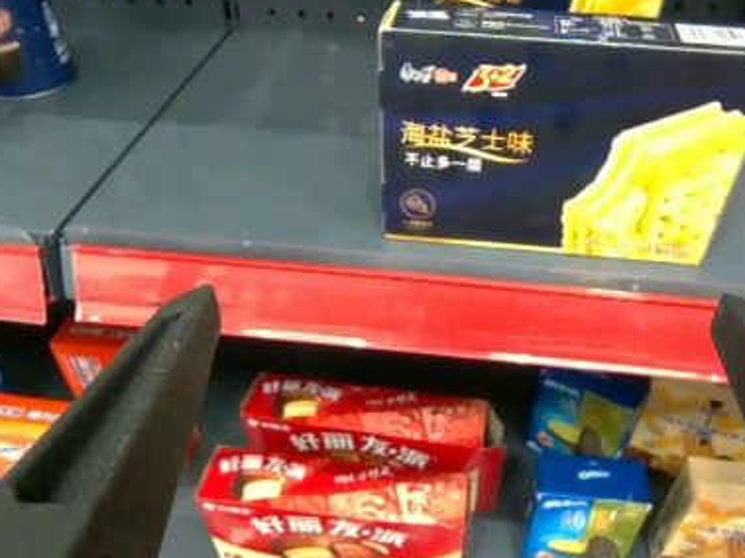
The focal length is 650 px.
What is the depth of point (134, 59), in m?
0.425
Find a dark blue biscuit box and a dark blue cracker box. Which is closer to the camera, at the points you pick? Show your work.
Dark blue biscuit box: pixel (592, 494), depth ≈ 46.7 cm
Dark blue cracker box: pixel (571, 120), depth ≈ 24.0 cm
Depths: 24.0 < 46.7
Answer: dark blue cracker box
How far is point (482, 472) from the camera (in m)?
0.528
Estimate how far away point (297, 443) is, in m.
0.520
